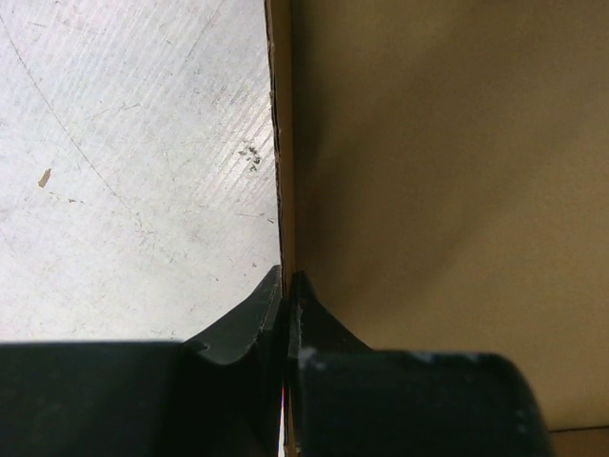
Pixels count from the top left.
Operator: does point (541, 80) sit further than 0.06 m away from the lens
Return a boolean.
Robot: True
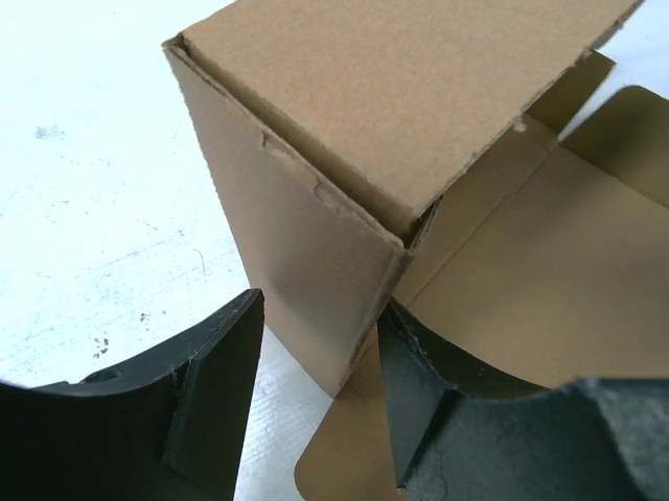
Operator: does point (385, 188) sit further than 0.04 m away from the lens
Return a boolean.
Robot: True
